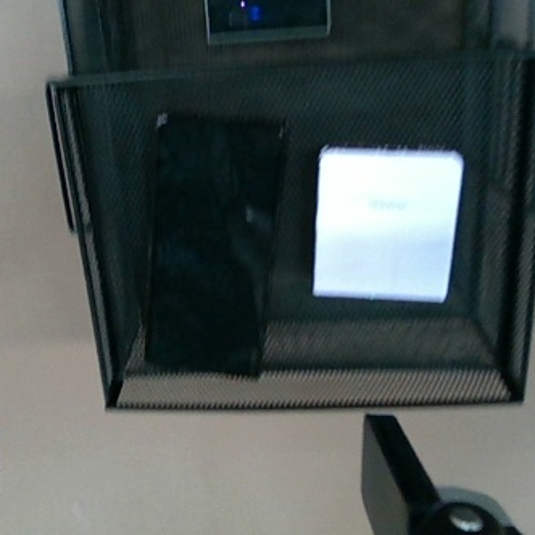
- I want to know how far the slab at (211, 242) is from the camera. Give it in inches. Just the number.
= 14.0
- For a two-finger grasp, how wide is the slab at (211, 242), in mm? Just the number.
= 68
